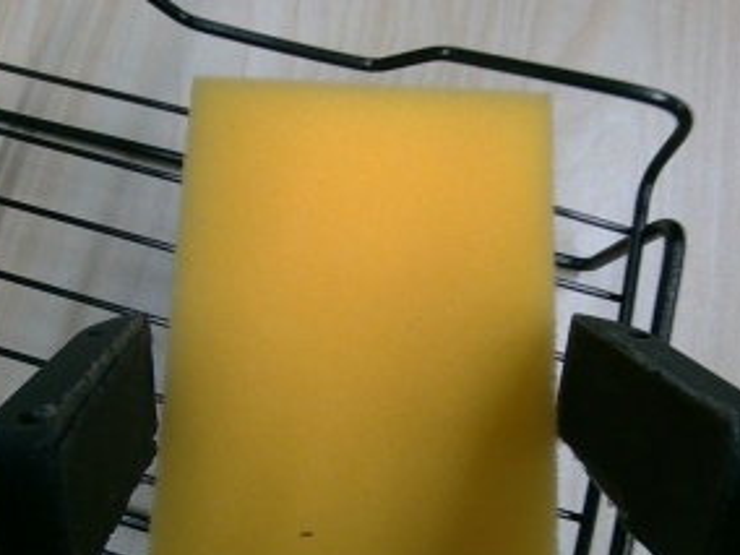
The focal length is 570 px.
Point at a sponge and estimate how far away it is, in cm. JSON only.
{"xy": [355, 261], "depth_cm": 10.2}
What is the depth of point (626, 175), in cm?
17.5
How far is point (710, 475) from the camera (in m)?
0.066
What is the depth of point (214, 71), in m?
0.181
